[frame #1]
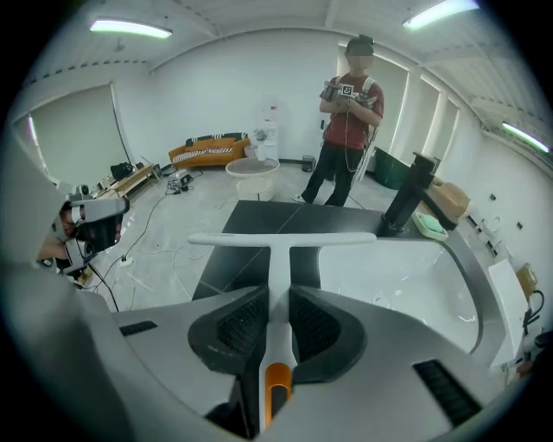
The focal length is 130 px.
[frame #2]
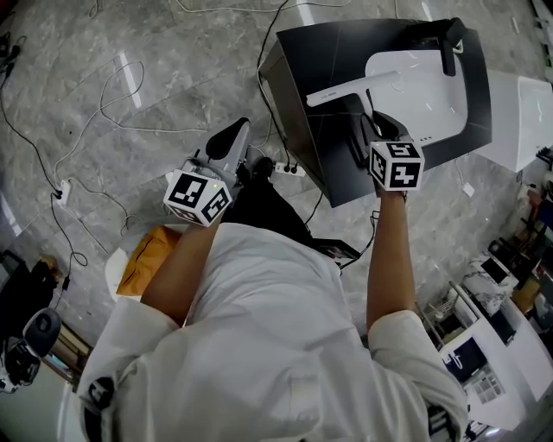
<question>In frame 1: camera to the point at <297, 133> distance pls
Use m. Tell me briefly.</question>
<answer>Maybe 2.33 m.</answer>
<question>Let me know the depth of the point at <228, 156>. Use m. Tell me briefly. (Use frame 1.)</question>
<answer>About 2.15 m from the camera.</answer>
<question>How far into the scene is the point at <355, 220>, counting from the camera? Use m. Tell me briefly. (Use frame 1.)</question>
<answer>Around 0.30 m.</answer>
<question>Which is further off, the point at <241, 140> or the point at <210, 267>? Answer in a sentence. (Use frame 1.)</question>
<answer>The point at <241, 140>, it's more distant.</answer>
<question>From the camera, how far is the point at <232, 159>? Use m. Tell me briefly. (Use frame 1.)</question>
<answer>Depth: 2.18 m.</answer>
